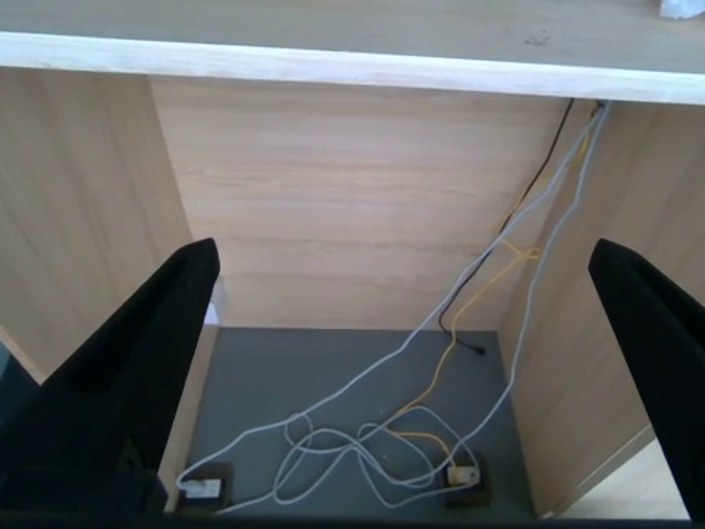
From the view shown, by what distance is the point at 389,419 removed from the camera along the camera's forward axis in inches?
43.29

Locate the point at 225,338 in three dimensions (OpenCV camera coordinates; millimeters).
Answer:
(-311, 186, 1199)

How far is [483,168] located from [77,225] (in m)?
0.655

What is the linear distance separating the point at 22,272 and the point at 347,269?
0.661 metres

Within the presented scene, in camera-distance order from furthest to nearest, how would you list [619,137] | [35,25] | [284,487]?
[284,487]
[619,137]
[35,25]

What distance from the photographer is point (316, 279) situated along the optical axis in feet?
3.668

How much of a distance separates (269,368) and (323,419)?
0.180 meters

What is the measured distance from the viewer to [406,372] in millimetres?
1172

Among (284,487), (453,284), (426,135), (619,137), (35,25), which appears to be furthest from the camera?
(453,284)

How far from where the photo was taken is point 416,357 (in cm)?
119.6

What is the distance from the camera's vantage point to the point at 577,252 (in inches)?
33.22

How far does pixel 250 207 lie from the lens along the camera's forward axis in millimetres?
955

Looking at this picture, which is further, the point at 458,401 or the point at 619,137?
the point at 458,401

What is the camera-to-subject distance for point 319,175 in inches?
35.50

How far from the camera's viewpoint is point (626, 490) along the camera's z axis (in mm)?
781

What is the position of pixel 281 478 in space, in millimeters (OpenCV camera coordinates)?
(-151, 457, 1026)

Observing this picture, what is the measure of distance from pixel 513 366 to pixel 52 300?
934mm

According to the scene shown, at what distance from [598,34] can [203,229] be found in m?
0.840

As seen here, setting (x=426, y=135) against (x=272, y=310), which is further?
(x=272, y=310)

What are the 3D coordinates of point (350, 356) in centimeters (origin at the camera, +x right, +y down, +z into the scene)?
(-0.5, 22.9, 118.4)

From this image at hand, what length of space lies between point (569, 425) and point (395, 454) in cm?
37.8

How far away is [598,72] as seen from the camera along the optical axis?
277mm
